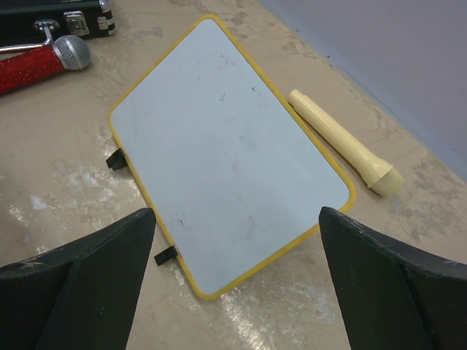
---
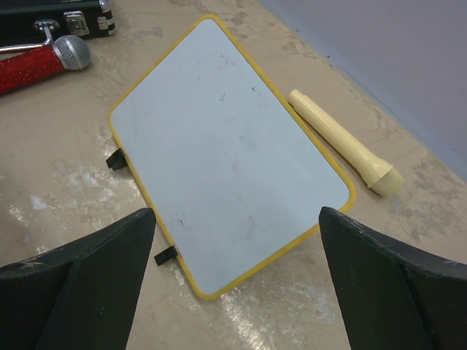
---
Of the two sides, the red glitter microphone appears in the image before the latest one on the left.
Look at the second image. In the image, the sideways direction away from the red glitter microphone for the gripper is right.
